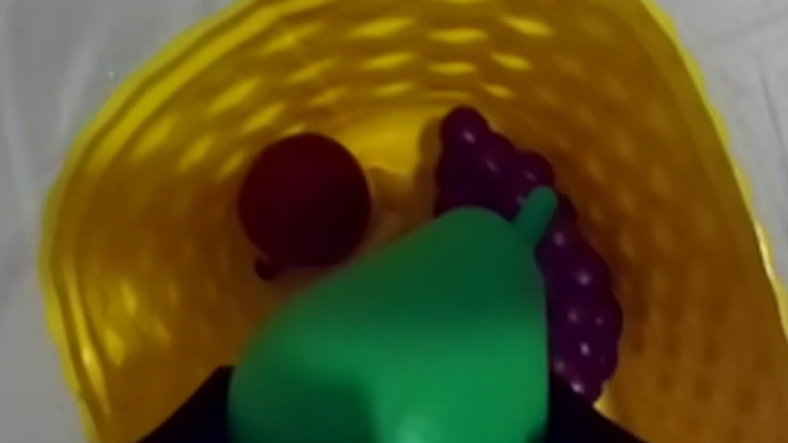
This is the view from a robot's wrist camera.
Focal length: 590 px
Give your best guess for how wide the small red fruit at (x=303, y=200) is. (Unit: inches) Digits only.
1.9
Could you estimate how far the small red fruit at (x=303, y=200) is from the camera? (Unit: inches) Digits only.
8.4
